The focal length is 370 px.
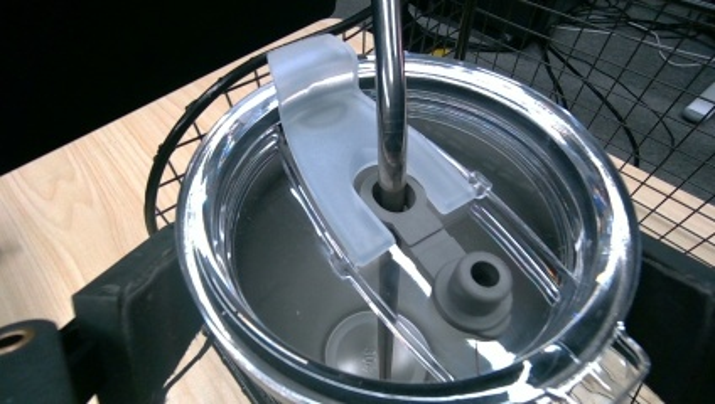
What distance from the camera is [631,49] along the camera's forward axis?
1.473 m

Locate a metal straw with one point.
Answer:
(388, 93)

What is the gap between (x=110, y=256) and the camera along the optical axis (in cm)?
26.9

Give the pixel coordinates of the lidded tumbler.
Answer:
(405, 244)

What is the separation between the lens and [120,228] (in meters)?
0.284

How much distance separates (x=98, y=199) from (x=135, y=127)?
8.8 cm

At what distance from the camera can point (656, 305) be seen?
6.5cm

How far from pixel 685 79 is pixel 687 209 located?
4.945 feet

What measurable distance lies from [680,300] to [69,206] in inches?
14.79

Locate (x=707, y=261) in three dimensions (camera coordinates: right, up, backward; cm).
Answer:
(24.4, -4.2, -25.3)

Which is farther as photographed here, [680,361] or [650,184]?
[650,184]

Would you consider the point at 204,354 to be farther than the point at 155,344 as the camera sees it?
Yes

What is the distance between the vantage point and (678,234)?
26.8cm

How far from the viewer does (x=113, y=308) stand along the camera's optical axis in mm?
55

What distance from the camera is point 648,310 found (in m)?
0.066

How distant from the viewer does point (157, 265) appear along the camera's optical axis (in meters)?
0.064

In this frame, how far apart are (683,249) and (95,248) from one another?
43.2 centimetres

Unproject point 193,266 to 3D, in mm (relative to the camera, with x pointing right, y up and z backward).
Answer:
(-30, -12, -67)

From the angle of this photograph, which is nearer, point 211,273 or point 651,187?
point 211,273
